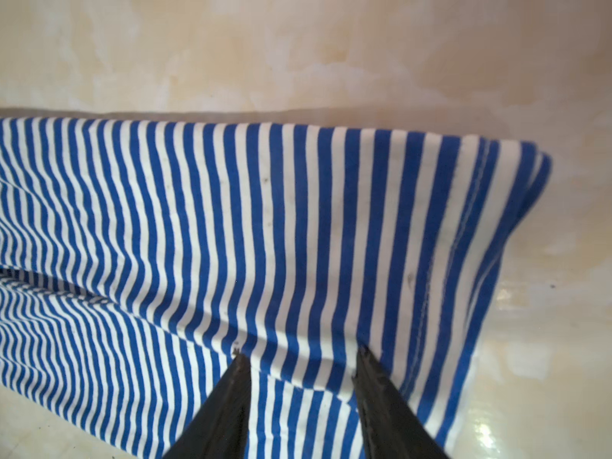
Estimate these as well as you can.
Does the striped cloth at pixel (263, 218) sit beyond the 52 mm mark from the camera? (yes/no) yes
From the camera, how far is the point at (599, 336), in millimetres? 89 mm
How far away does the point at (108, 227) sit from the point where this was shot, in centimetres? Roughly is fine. 13 cm
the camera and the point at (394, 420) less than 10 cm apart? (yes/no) yes
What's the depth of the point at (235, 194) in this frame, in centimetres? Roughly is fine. 11 cm
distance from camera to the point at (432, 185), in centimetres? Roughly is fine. 9 cm
